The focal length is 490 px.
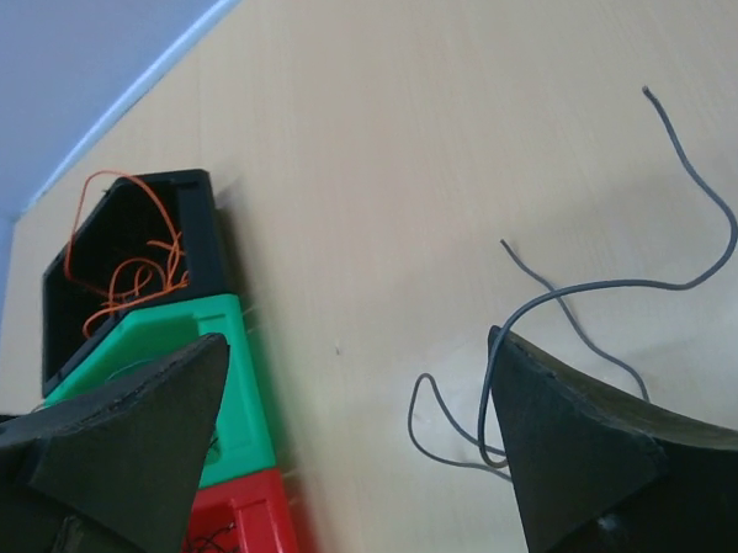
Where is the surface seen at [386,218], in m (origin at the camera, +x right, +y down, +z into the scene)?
(0.011, -0.036, 0.301)

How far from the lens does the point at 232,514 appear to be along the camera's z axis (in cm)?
28.1

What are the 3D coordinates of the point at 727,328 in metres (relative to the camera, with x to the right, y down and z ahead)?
(0.139, 0.020, 0.185)

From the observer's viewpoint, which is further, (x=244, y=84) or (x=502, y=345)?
(x=244, y=84)

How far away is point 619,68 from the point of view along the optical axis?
0.231m

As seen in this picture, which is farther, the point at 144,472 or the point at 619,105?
the point at 619,105

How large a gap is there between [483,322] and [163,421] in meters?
0.179

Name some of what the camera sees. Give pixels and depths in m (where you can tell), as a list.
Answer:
- loose grey cable (617, 285)
- black bin (131, 190): 0.377 m

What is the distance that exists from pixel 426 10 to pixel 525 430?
292mm

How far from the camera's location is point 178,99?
19.90 inches

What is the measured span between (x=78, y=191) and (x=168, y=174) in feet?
1.108

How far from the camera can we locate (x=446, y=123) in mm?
287

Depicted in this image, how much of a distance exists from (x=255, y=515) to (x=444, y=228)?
0.624 feet

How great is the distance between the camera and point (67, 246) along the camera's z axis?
0.402 metres

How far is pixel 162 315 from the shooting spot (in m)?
0.316

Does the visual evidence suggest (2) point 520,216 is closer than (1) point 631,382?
No

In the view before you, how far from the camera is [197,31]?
514 millimetres

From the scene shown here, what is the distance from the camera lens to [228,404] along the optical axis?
296 mm
